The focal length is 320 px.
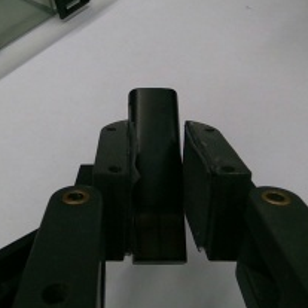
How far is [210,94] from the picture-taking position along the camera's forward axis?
0.577 ft

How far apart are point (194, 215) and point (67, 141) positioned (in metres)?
0.087

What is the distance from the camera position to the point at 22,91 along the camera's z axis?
6.76 inches

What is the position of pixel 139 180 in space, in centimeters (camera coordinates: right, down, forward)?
(-0.4, 0.8, 9.3)

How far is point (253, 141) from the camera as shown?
159 mm

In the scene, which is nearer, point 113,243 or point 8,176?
point 113,243

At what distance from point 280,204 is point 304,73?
0.140 metres

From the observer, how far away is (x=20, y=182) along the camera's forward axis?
14.1cm

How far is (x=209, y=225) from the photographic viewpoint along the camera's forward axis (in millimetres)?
82

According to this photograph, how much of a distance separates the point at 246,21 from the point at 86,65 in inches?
4.32

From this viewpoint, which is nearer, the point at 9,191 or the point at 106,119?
the point at 9,191

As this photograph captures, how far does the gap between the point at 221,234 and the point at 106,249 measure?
0.095ft

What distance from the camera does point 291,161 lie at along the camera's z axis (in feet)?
0.502

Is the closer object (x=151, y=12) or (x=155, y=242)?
(x=155, y=242)

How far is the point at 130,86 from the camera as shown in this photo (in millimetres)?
176

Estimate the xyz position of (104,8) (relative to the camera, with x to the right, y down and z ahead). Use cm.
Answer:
(-3.4, -10.0, 21.8)

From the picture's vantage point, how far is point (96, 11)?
21.6 centimetres
